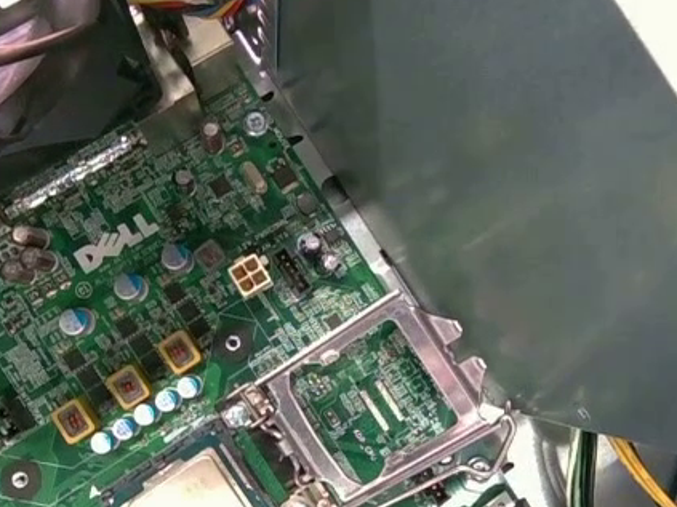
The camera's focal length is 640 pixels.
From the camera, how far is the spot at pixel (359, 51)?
139 millimeters
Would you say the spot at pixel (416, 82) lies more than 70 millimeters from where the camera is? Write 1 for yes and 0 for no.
1
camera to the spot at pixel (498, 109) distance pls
102 millimeters
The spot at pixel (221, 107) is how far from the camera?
207 millimeters
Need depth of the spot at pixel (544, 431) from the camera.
210 millimeters
